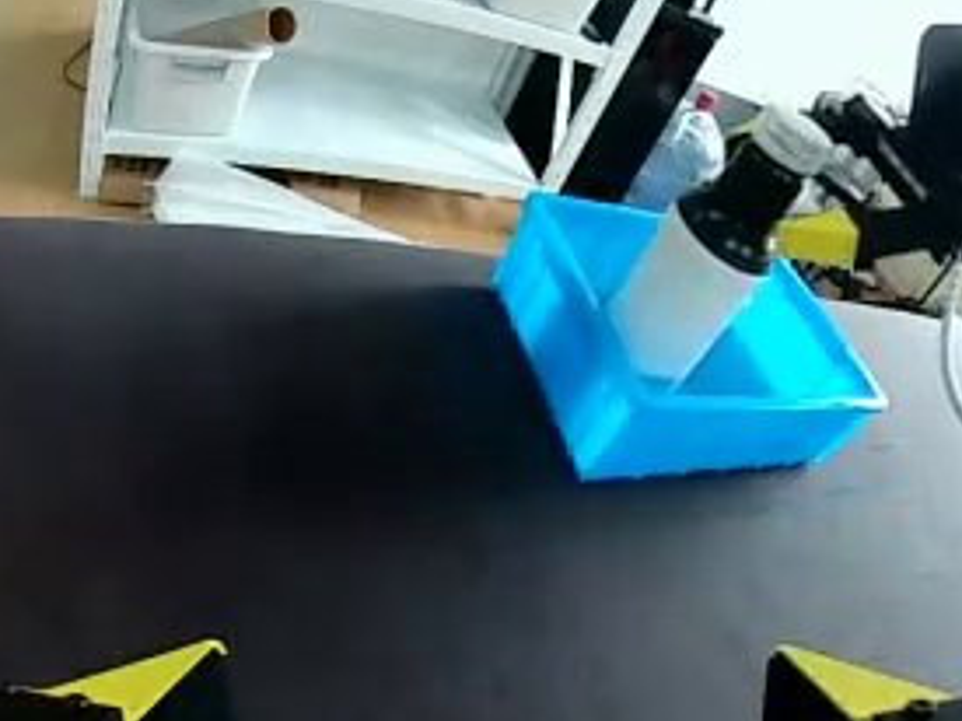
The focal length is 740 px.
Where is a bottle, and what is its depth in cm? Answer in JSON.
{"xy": [708, 264], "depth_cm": 36.5}
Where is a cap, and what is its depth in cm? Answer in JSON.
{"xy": [785, 134], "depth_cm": 32.4}
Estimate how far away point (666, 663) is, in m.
0.336
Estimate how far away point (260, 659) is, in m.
0.262
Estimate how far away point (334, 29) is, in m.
1.743
